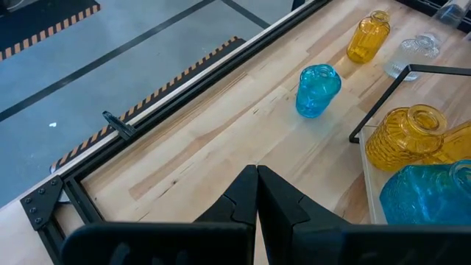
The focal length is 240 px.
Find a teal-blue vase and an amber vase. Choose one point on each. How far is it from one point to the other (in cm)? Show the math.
Teal-blue vase: at (319, 79), depth ≈ 38.9 cm
Amber vase: at (406, 139), depth ≈ 29.5 cm
Gap in the image plane ≈ 12.2 cm
Depth gap = 38.9 - 29.5 = 9.4 cm
Total distance = sqrt(gap in the image plane^2 + depth gap^2) = sqrt(12.2^2 + 9.4^2) = 15.4 cm
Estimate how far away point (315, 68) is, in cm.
40.2
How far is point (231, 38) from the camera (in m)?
1.838
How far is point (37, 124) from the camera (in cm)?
146.7
